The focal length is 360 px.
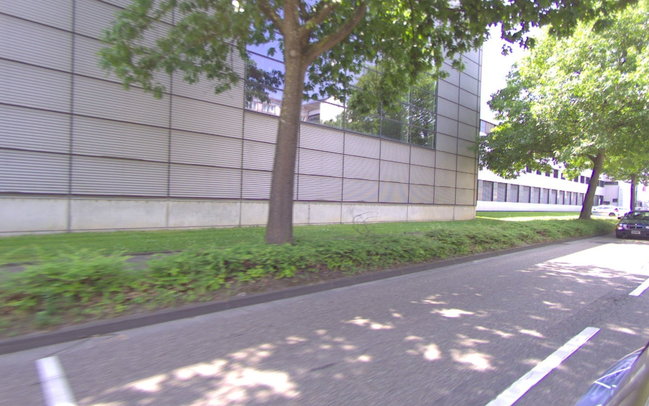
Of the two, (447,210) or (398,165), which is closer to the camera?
(398,165)

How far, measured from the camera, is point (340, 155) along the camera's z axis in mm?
17343

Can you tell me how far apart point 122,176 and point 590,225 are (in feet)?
68.3

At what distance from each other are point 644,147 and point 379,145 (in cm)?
1803

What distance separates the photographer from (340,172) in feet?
57.0

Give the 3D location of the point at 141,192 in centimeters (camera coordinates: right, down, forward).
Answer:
(-584, -32, 1143)

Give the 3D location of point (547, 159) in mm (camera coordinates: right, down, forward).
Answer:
(15754, -2979, 26262)

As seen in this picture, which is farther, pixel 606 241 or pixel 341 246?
pixel 606 241

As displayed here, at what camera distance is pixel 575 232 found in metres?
16.3

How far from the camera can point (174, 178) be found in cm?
1210

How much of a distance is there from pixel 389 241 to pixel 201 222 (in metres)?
7.22

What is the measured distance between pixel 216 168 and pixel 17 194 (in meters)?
5.69

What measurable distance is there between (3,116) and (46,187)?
1.95 meters

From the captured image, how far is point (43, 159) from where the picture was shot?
9678 millimetres

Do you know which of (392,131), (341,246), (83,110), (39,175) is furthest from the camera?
(392,131)

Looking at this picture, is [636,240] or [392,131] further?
[392,131]

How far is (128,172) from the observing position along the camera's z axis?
36.6 feet

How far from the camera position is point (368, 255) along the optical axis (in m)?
7.72

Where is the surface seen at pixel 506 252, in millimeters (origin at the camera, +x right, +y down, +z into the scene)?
(5525, 1442, 11268)

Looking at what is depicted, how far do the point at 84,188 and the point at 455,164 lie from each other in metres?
21.4

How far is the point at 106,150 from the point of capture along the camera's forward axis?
35.2 feet

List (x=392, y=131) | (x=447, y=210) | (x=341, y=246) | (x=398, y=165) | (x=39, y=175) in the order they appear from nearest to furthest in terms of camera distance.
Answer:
(x=341, y=246)
(x=39, y=175)
(x=398, y=165)
(x=447, y=210)
(x=392, y=131)

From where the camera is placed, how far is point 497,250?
35.7 feet
